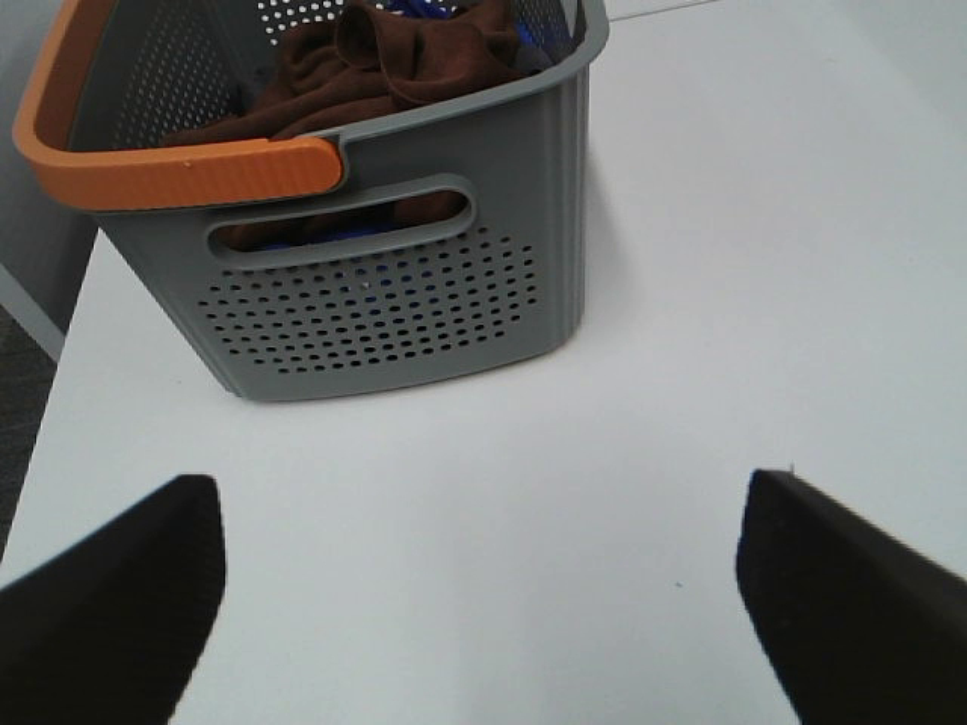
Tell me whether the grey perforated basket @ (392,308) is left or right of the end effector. Hmm, left.
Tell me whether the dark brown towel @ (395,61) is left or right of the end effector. Hmm, left.
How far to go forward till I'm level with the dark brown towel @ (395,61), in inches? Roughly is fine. 14 in in the pointing direction.
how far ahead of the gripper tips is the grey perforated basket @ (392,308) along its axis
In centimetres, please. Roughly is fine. Still 26 cm.
